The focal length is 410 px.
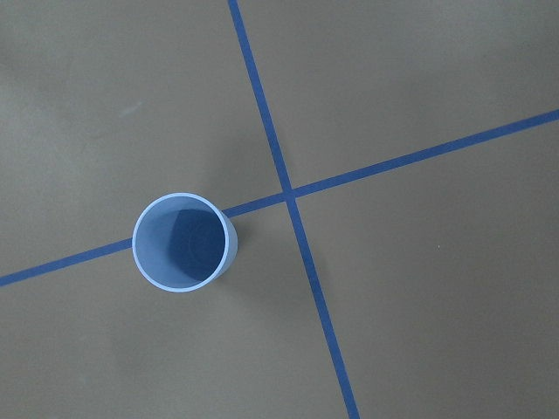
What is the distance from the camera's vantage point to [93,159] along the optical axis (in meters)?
0.447

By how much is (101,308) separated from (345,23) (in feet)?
1.322

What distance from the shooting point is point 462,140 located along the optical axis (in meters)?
0.419

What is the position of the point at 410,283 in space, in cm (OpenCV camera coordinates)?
(13.3, 7.2, 41.1)

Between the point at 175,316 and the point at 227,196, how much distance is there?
137mm

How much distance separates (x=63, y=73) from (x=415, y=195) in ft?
1.350

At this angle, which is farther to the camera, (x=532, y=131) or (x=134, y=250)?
(x=532, y=131)

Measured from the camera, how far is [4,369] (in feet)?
1.426

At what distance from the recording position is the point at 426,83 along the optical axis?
0.427 metres

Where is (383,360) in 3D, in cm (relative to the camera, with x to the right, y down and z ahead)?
(10.3, 14.9, 40.7)

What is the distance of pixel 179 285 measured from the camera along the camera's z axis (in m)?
0.342

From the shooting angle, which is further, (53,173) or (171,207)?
(53,173)

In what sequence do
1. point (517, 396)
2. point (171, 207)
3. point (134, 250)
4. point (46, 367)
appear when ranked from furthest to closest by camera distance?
point (46, 367), point (517, 396), point (171, 207), point (134, 250)

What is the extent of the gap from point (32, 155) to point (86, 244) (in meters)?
0.120

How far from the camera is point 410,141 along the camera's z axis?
42.3 cm

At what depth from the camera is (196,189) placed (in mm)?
436

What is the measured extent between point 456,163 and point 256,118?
21.4cm

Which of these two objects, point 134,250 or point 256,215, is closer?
point 134,250

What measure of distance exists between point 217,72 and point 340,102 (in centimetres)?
13.8

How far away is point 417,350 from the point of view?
405mm

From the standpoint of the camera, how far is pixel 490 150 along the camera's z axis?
1.366ft

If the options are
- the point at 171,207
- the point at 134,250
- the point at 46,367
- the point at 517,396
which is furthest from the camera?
the point at 46,367

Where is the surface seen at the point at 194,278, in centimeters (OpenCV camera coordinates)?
(-8.1, 6.2, 38.3)
